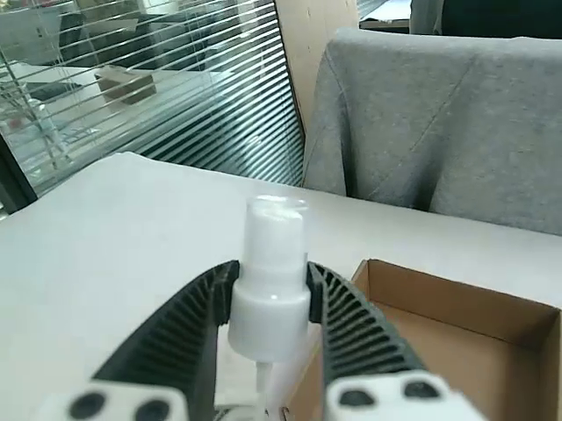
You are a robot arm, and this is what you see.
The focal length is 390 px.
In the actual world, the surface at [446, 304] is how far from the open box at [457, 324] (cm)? 2.1cm
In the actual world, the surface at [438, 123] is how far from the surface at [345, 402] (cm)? 42.0cm
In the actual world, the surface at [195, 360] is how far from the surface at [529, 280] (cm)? 40.4cm
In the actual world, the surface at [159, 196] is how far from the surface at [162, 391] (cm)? 57.1cm
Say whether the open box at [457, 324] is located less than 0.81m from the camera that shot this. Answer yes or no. yes
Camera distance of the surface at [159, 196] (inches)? 24.1in
